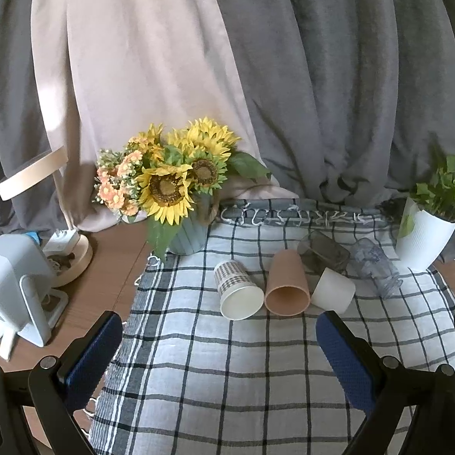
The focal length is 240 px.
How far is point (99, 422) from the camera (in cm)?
24.5
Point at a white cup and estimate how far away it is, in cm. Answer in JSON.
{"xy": [333, 292], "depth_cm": 34.5}
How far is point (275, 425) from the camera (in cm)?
24.3
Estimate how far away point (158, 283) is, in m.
0.462
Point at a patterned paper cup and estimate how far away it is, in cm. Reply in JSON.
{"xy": [241, 299], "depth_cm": 36.9}
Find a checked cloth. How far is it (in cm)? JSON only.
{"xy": [203, 398], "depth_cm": 28.5}
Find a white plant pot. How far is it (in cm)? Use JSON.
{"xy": [421, 245], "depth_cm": 37.0}
